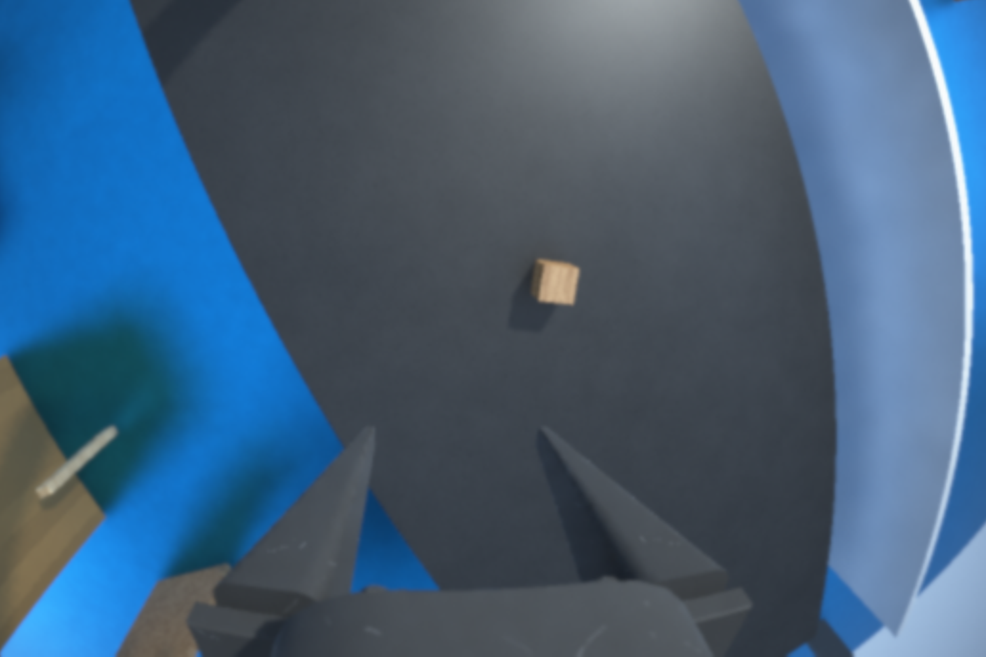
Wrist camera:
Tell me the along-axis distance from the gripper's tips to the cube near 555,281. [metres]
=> 0.289 metres ahead.
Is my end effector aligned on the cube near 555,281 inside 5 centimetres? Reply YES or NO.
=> NO
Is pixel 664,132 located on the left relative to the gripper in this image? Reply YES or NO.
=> NO
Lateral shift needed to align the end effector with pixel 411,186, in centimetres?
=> Just about 2.5 centimetres to the left.
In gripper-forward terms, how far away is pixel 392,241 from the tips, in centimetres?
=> 32.0 centimetres from the fingertips.
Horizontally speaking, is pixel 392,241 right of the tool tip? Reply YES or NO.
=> NO
